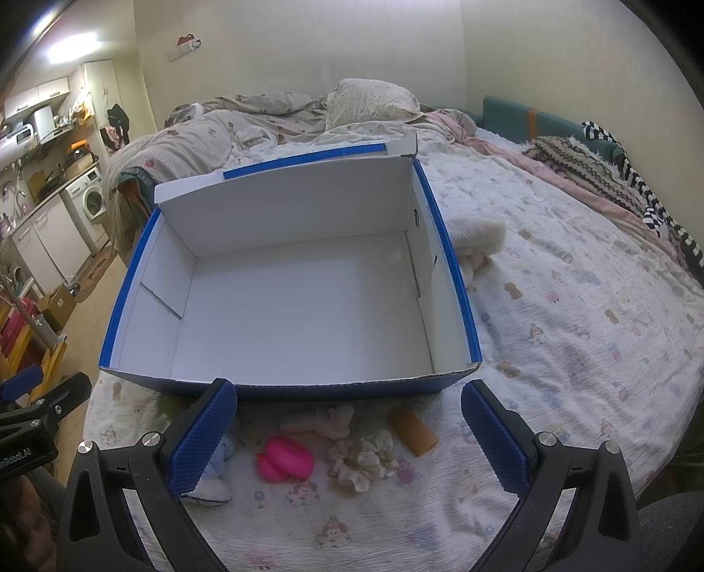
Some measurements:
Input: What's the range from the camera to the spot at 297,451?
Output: 20.5 centimeters.
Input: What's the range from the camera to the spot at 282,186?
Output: 28.7 centimeters.
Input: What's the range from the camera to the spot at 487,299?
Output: 32.3 centimeters.
